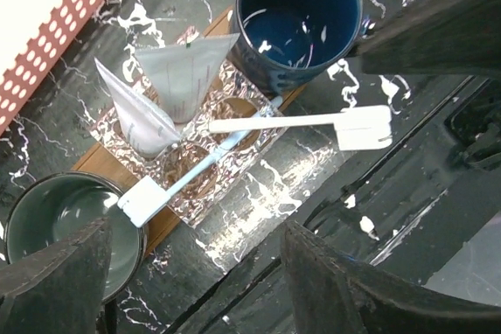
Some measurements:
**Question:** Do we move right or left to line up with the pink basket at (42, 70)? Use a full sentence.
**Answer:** Compared with the jaws, the pink basket at (42, 70) is off to the left.

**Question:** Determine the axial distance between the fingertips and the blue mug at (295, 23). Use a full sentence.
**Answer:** Along the tool axis, the blue mug at (295, 23) sits beyond the tool tip by 243mm.

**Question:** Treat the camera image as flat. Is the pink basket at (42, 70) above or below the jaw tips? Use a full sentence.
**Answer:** In the camera image, the pink basket at (42, 70) is above the jaw tips.

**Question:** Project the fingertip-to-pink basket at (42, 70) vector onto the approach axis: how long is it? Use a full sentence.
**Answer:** Depth-wise, along the approach, the pink basket at (42, 70) lies in front of the fingers by 209mm.

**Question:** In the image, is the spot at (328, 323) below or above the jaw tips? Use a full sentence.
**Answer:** The spot at (328, 323) appears below the jaw tips in the image.

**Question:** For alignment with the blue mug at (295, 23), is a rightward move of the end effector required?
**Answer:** yep

